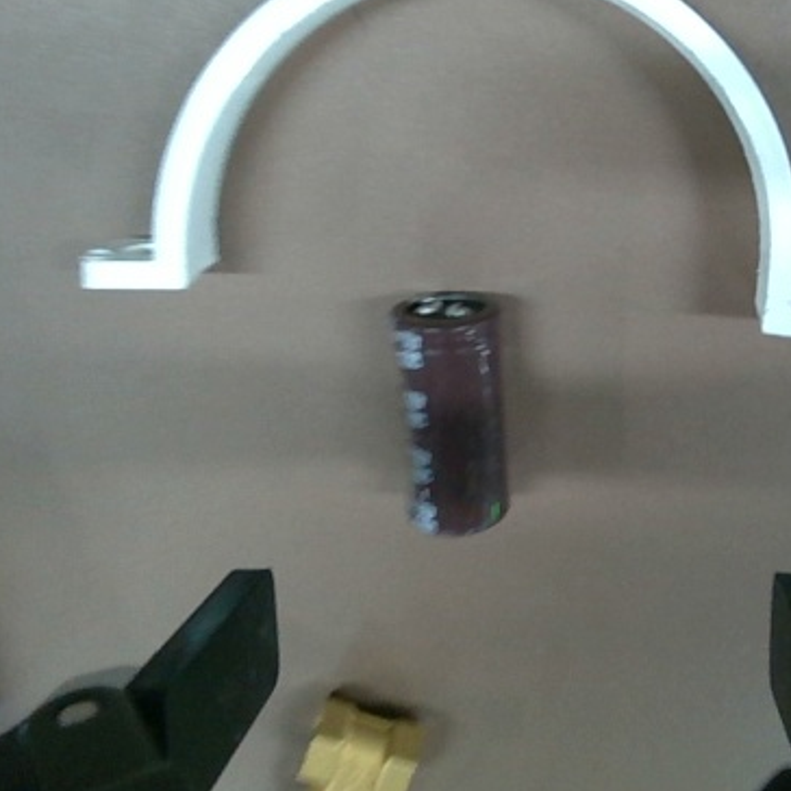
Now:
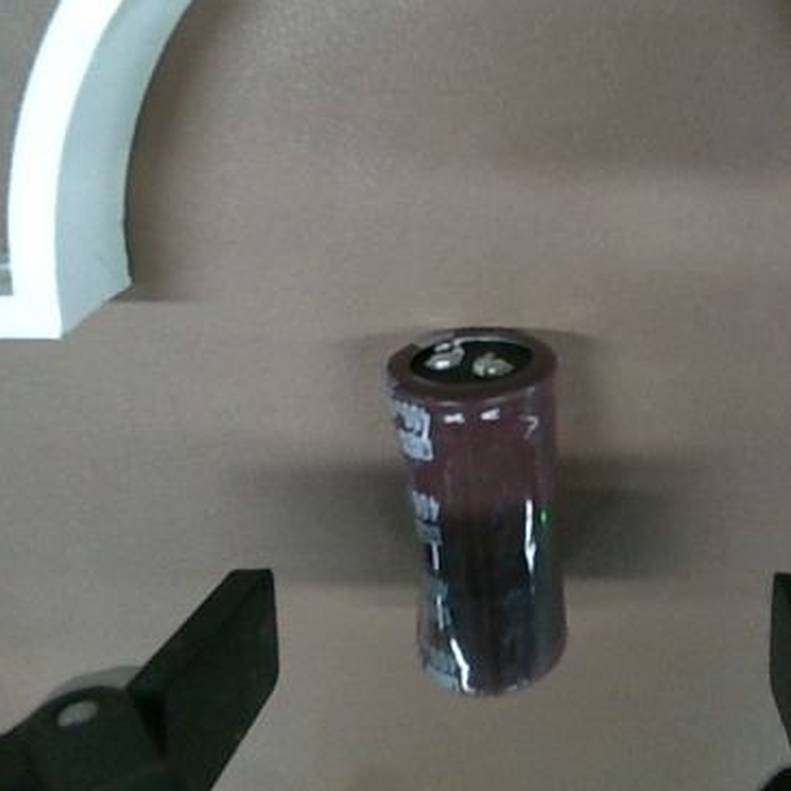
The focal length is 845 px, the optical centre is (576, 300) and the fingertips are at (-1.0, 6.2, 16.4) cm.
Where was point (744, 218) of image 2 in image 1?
[624, 217]
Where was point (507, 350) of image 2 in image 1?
[469, 303]
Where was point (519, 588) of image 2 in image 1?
[476, 461]
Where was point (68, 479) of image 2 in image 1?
[166, 395]
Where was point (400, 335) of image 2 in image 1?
[398, 296]
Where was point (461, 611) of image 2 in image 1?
[437, 476]
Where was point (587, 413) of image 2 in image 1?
[523, 350]
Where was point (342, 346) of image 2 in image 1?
[359, 303]
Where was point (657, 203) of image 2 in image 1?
[568, 208]
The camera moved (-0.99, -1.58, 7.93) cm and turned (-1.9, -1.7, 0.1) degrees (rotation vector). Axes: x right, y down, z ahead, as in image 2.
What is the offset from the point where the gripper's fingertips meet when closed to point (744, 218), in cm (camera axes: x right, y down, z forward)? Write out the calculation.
In image 1: (624, 217)
Lens distortion: small
With the camera's turn undone = (624, 217) rotated by (1.9, 1.7, -0.1) degrees = (649, 188)
Disparity in x = 649 - 744 = -95 px
Pixels from centre = 649 - 576 = 73 px
Depth = (focal length × move right - pixels from centre × move ahead) / disparity = (845 × (-0.99) - 73 × 7.93) / (-95) = (-836.55 - 578.89) / (-95) = -1415.44 / (-95) = 14.9 cm
Right of the camera = (x - centre x) × depth / focal length = (744 - 576) × 14.9 / 845 = 3.0 cm
Down from the camera = (y - centre y) × depth / focal length = (218 - 300) × 14.9 / 845 = -1.4 cm
Offset = (right, down, depth) - fingertips = (3.0, -1.4, 14.9) - (-1.0, 6.2, 16.4) = (4.0, -7.6, -1.5) cm
Is that point where the fingertips would close? no
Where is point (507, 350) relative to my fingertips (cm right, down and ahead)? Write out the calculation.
In image 1: (469, 303)
Lens distortion: small
With the camera's turn undone = (469, 303) rotated by (1.9, 1.7, -0.1) degrees = (494, 275)
Disparity in y = 275 - 350 = -75 px
Pixels from centre = 275 - 300 = -25 px
Depth = (focal length × move down - pixels from centre × move ahead) / disparity = (845 × (-1.58) - (-25) × 7.93) / (-75) = (-1335.1 - (-198.25)) / (-75) = -1136.85 / (-75) = 15.2 cm
Right of the camera = (x - centre x) × depth / focal length = (507 - 576) × 15.2 / 845 = -1.2 cm
Down from the camera = (y - centre y) × depth / focal length = (350 - 300) × 15.2 / 845 = 0.9 cm
Offset = (right, down, depth) - fingertips = (-1.2, 0.9, 15.2) - (-1.0, 6.2, 16.4) = (-0.2, -5.3, -1.2) cm
Is that point where the fingertips would close? no
